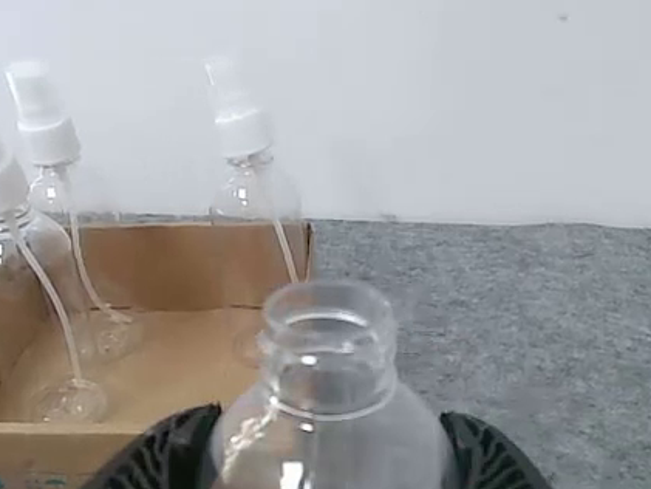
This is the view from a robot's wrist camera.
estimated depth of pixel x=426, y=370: 34.2 centimetres
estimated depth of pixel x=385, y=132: 46.2 centimetres
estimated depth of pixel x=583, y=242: 44.7 centimetres
